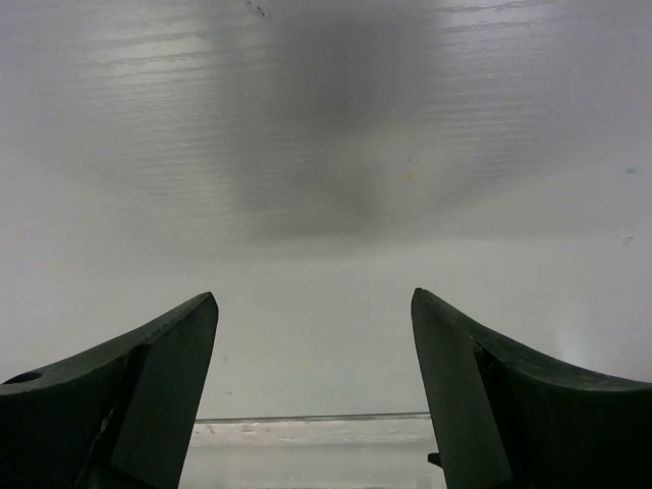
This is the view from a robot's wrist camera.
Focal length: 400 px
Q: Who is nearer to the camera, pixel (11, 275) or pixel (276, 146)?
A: pixel (276, 146)
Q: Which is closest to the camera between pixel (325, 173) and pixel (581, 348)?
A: pixel (325, 173)
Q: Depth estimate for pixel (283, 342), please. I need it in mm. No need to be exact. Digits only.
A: 257
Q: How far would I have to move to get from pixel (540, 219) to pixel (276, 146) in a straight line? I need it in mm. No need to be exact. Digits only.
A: 115
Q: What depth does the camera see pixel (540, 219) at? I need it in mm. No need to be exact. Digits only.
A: 170
